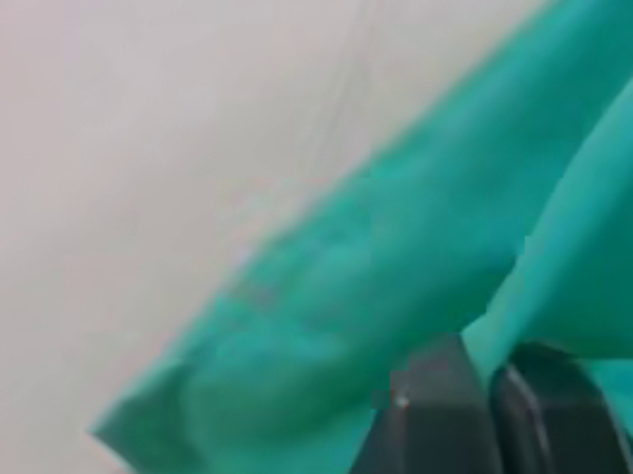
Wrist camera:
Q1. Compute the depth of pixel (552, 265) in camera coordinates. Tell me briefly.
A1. 88 mm from the camera.

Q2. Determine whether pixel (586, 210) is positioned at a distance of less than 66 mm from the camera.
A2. Nope.

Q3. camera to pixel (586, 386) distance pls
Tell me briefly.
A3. I'd estimate 74 mm.

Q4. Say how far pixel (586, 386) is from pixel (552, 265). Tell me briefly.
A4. About 17 mm.

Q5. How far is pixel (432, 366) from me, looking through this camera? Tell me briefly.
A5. It's 81 mm away.

